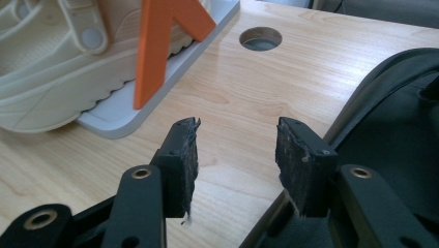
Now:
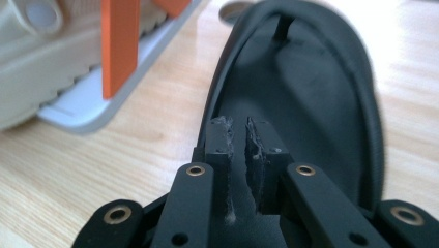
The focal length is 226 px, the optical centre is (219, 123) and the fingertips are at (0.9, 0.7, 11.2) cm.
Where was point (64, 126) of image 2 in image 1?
[98, 131]
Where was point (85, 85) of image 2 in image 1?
[119, 97]
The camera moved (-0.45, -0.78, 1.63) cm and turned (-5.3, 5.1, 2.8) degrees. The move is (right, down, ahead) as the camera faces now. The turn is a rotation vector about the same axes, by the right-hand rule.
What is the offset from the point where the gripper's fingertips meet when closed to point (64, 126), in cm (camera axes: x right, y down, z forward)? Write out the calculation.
Match in image 1: (98, 131)
Lens distortion: small
Without the rotation = (98, 131) rotated by (5.3, -5.1, -2.8) degrees = (71, 117)
Parallax in y = 117 − 126 = -9 px, too small to triangulate
Estimated depth ≈ 16.7 cm
Right of the camera = (x − centre x) × depth / focal length = (64 − 219) × 16.7 / 226 = -11.5 cm
Down from the camera = (y − centre y) × depth / focal length = (126 − 123) × 16.7 / 226 = 0.2 cm
From the fingertips = (right, down, depth) − fingertips = (-11.5, 0.2, 16.7) − (0.9, 0.7, 11.2) = (-12.4, -0.5, 5.5) cm
Would closing now pinch that exact spot? no
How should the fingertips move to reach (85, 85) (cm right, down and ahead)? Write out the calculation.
Match in image 1: (119, 97)
Lens distortion: small
Without the rotation = (119, 97) rotated by (5.3, -5.1, -2.8) degrees = (90, 80)
Parallax in x = 90 − 85 = 5 px, too small to triangulate
Estimated depth ≈ 18.3 cm
Right of the camera = (x − centre x) × depth / focal length = (85 − 219) × 18.3 / 226 = -10.9 cm
Down from the camera = (y − centre y) × depth / focal length = (85 − 123) × 18.3 / 226 = -3.1 cm
From the fingertips = (right, down, depth) − fingertips = (-10.9, -3.1, 18.3) − (0.9, 0.7, 11.2) = (-11.8, -3.8, 7.1) cm
Would closing now pinch that exact spot? no
